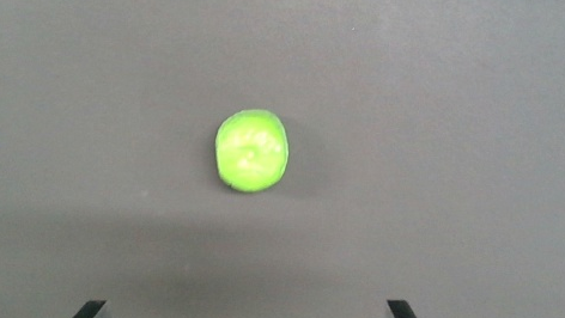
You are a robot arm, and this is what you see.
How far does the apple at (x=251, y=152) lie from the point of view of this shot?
It's about 38.6 centimeters away.
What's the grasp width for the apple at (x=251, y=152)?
6.2 centimeters or so.
